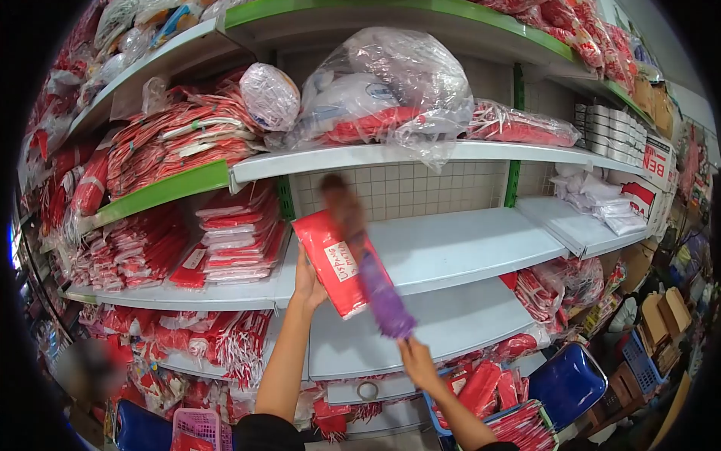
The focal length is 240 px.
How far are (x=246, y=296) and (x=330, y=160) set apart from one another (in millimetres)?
400

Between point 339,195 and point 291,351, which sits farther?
point 339,195

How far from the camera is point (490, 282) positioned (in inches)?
36.05

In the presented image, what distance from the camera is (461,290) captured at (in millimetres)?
918

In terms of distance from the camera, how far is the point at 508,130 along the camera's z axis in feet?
1.318

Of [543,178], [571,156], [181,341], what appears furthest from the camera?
[543,178]

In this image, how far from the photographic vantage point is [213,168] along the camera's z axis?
13.03 inches

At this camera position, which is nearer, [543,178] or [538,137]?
[538,137]

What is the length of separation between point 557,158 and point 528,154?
11.3 centimetres

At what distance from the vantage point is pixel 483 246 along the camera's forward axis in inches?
23.93

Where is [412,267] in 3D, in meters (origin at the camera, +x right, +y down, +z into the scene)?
(0.127, 0.105, 0.564)

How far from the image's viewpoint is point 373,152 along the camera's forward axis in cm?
36.3

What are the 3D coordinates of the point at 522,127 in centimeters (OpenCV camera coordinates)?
(36.4, -22.6, 40.4)

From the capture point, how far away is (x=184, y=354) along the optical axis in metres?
0.605

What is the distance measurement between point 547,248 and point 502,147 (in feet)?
1.393

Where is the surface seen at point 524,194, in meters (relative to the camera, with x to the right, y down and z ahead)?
(0.773, -0.151, 0.901)

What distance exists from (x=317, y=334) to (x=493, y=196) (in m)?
0.901

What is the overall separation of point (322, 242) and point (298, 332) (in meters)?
0.193

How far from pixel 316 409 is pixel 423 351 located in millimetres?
888

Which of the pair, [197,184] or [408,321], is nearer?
[197,184]

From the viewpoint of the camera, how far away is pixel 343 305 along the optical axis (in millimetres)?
455

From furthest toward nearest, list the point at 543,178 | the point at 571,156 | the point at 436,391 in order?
the point at 543,178 > the point at 571,156 > the point at 436,391

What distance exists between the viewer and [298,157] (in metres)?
0.353
